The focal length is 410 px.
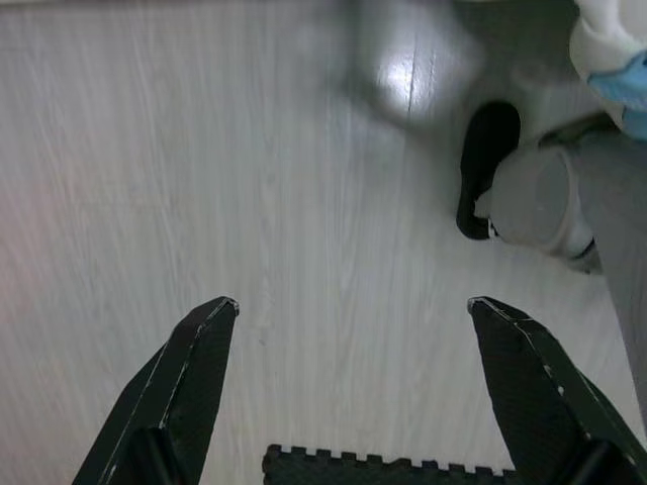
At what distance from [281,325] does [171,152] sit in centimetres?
33.3

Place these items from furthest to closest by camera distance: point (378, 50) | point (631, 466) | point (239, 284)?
point (239, 284)
point (378, 50)
point (631, 466)

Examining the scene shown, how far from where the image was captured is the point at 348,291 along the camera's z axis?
2.220 ft

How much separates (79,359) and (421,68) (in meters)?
0.80

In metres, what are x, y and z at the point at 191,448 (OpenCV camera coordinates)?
(-0.025, 0.040, 0.078)

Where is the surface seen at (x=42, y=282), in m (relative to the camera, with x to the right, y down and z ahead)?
(-0.509, 0.073, 0.747)

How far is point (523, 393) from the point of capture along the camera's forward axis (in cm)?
8.3

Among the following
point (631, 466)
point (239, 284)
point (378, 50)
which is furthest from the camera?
point (239, 284)

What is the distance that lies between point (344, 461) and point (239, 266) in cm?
46.7

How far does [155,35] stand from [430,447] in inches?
32.41

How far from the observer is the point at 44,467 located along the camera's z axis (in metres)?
0.94

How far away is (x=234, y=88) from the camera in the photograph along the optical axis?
0.58 metres

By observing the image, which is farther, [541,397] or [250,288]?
[250,288]

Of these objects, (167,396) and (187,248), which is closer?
(167,396)

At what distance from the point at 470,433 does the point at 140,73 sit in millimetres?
814

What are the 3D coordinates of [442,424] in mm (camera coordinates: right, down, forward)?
(220, 335, 747)

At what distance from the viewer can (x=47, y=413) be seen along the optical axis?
87.7 centimetres

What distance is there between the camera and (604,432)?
0.07m

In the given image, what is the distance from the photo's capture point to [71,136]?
25.21 inches

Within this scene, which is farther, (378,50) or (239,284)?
(239,284)

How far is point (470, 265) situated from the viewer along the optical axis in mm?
628

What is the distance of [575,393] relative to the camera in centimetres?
7.2

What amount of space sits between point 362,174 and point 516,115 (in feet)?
0.70
